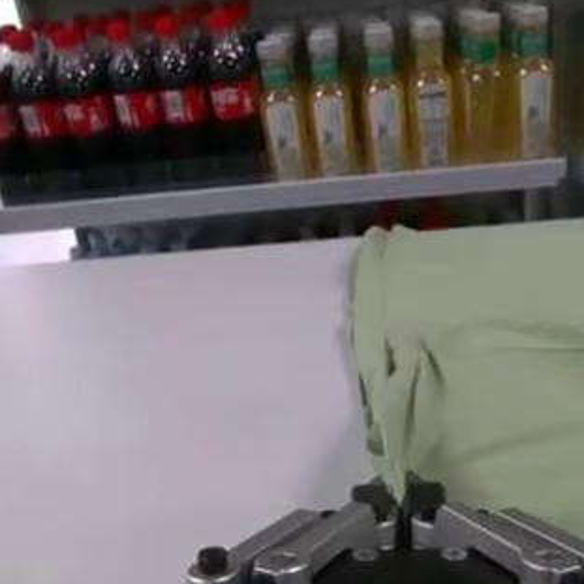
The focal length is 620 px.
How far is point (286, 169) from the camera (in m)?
0.917
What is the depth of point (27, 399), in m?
0.316
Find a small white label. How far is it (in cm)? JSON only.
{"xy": [536, 83], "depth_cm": 86.0}
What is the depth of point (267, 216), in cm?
118.1
